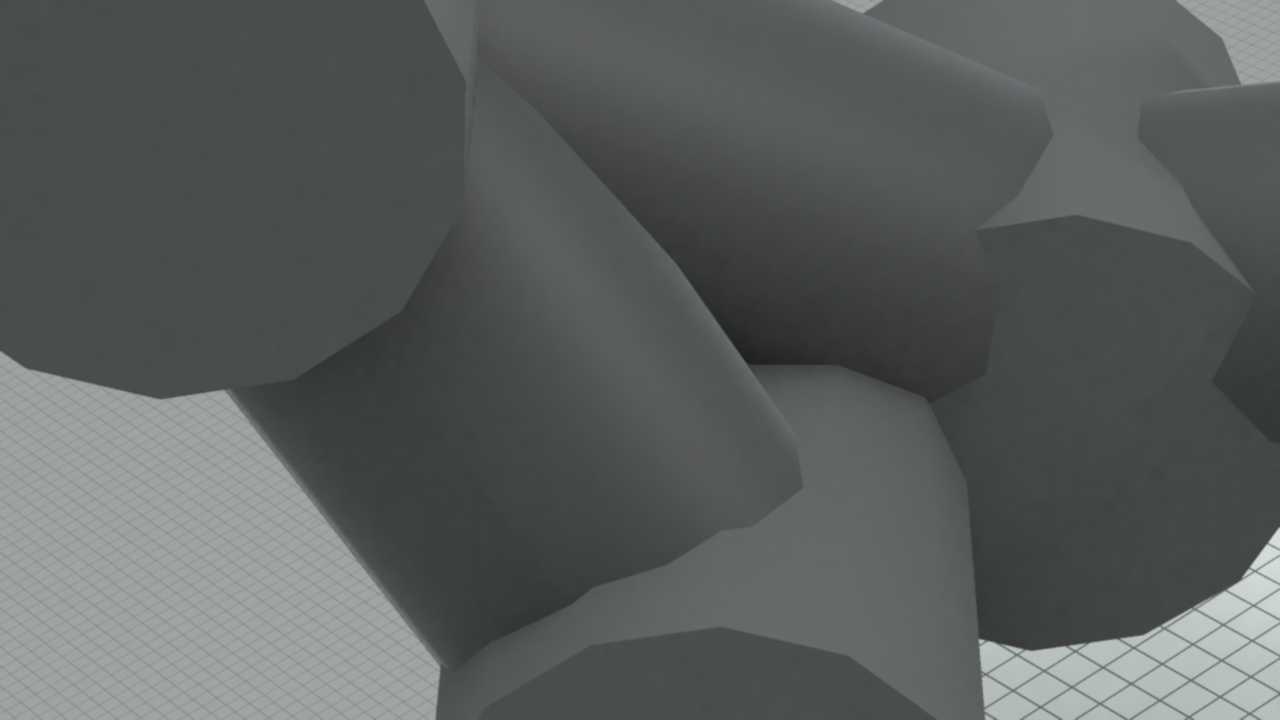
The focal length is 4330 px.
Question: Let me check the distance from pixel (1120, 644) to pixel (1250, 559). (in metres) Reply in plain English.
Answer: Just about 0.132 m.

Question: Let me check the distance from pixel (1273, 548) to pixel (36, 574). (in metres) Reply in plain English.
Answer: Just about 1.403 m.

Question: Let me check the distance from pixel (76, 385) to pixel (321, 479). (in metres) Reply in plain English.
Answer: Just about 1.755 m.

Question: How much distance separates the camera from pixel (36, 574) in metres? Reply in plain English.
Answer: Somewhere near 2.346 m.

Question: From this vantage point, how far off is pixel (321, 479) in metres? Reply in plain English.
Answer: The camera is 0.773 m from pixel (321, 479).

Question: If I'm looking through this camera, how far away is pixel (1212, 66) in metres? Reply in plain English.
Answer: It's about 0.923 m away.

Question: I'd like the distance from the camera to pixel (1250, 559). (in metres) Reply in plain English.
Answer: Estimated at 0.878 m.

Question: What depth does the camera see pixel (1120, 644) at in metres? Reply in plain English.
Answer: It's about 1.007 m away.

